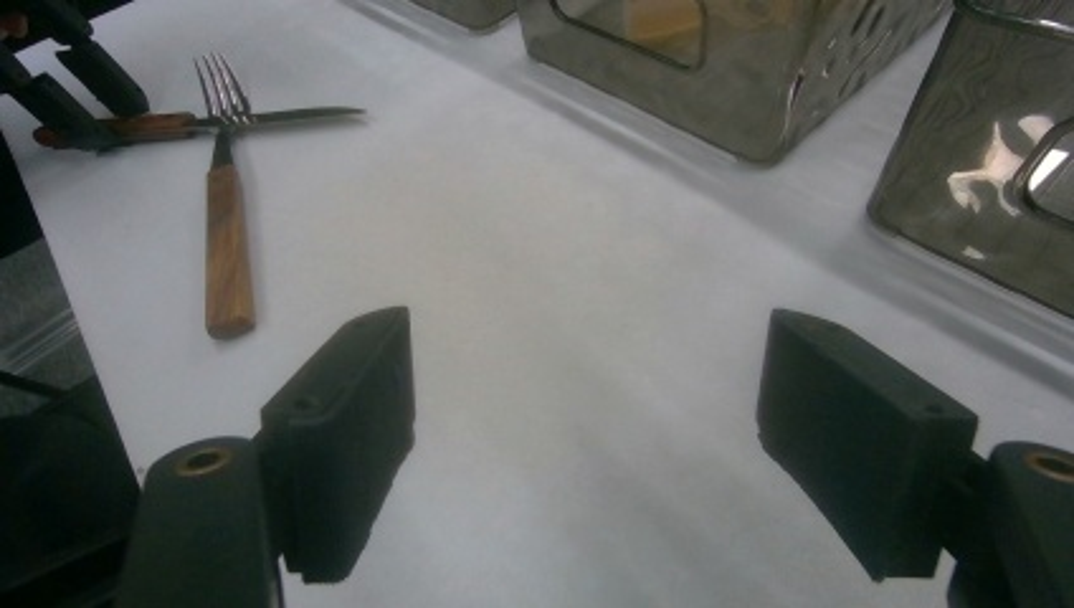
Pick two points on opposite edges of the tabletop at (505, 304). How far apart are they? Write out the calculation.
Real size ~ 36.2 cm
Opposite edges: (77, 304), (1037, 304)
Size in the image = 1037 - 77 = 960 px
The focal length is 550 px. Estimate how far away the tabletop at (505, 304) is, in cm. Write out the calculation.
Distance from the camera = focal length * real size / size in the image = 550 * 36.2 / 960 = 20.7 cm
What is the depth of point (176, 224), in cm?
26.0
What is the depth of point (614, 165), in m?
0.233
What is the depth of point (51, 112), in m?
0.282
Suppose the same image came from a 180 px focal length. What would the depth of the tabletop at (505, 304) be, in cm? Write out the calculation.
Distance from the camera = focal length * real size / size in the image = 180 * 36.2 / 960 = 6.8 cm
